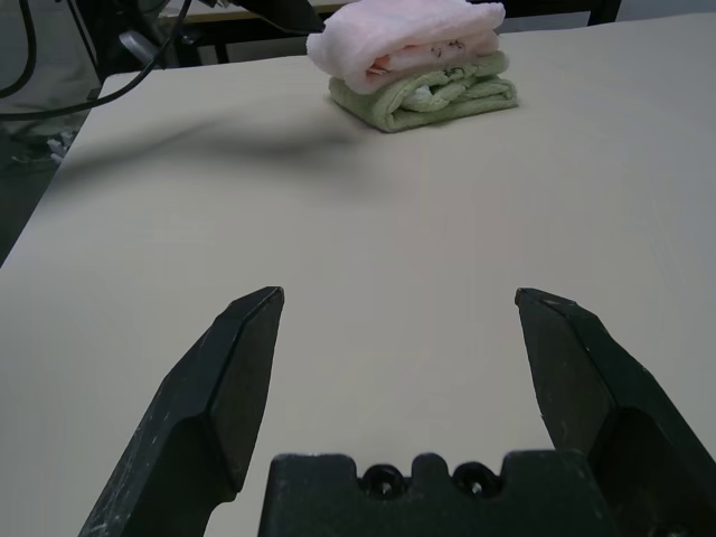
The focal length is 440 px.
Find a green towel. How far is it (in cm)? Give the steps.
Pixel: (463, 90)
Endpoints: (344, 108), (510, 81)
Size in the image = sqrt((510 - 344)^2 + (108 - 81)^2) = 168 px
Physical size ≈ 18.2 cm
Distance = focal length * physical size / size in the image = 440 * 18.2 / 168 = 47.7 cm
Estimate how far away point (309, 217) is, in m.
0.32
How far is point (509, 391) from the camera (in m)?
0.20
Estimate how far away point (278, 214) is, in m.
0.32
